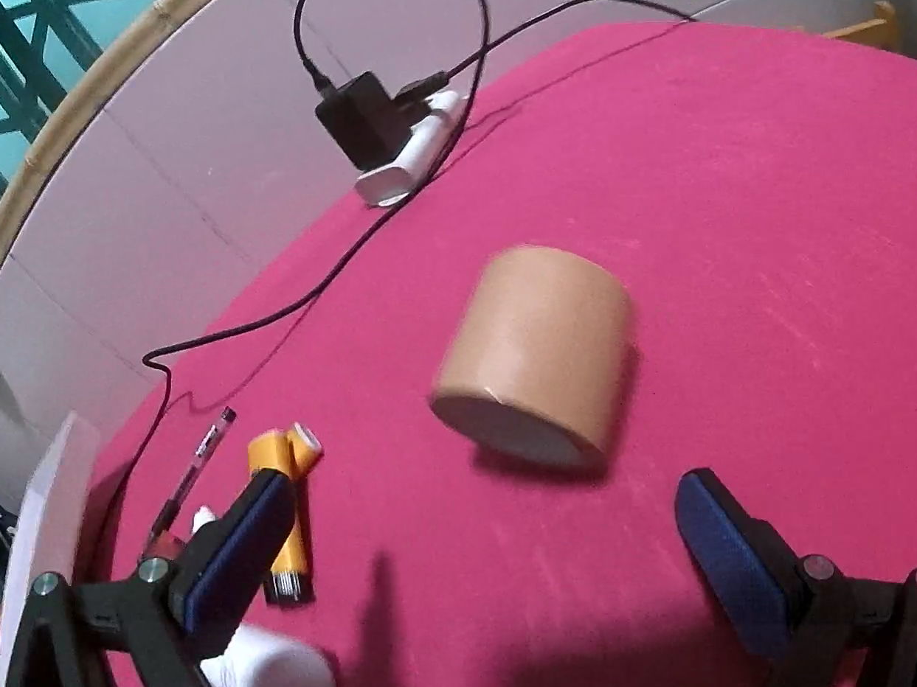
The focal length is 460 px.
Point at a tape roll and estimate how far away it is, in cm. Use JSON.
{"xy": [528, 380], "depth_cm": 9.2}
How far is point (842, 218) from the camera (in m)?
0.116
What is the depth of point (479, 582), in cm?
11.0
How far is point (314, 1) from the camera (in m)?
0.260
